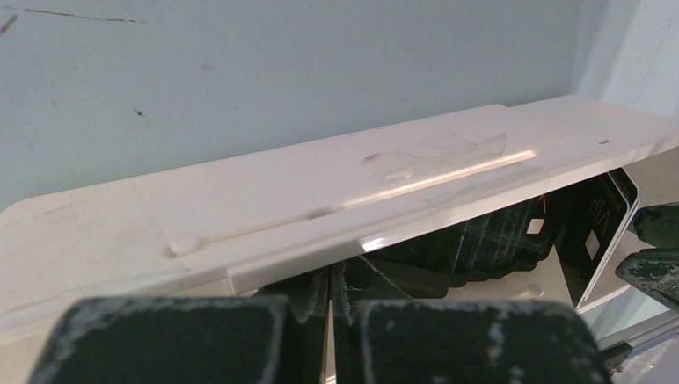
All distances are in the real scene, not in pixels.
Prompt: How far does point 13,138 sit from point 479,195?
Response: 13.0 centimeters.

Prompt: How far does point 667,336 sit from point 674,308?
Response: 63.8 centimeters.

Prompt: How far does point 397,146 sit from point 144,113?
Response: 8.3 centimeters.

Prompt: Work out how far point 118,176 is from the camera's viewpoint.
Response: 12.0 centimeters.

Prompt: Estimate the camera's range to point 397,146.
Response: 13.5 centimeters.

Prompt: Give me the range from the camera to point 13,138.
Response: 10.3 centimeters.

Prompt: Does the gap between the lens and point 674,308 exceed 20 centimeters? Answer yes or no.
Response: No.

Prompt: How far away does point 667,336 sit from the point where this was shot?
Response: 60.1 centimeters.

